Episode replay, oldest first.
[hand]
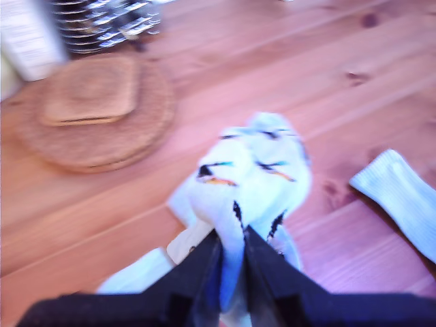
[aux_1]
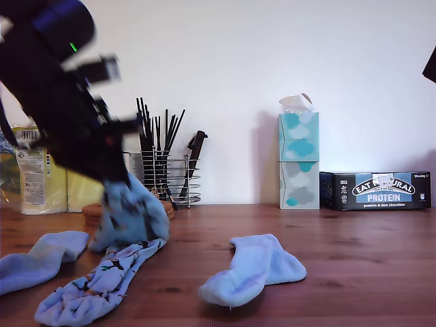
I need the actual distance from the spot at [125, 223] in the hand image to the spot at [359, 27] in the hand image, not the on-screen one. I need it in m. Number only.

0.323

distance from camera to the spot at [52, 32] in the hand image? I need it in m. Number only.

0.292

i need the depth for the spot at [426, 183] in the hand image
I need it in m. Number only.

0.257

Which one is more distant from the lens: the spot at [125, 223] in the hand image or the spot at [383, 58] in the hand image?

spot at [383, 58] in the hand image

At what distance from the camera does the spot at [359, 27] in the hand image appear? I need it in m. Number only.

0.347

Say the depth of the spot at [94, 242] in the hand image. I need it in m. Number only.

0.238

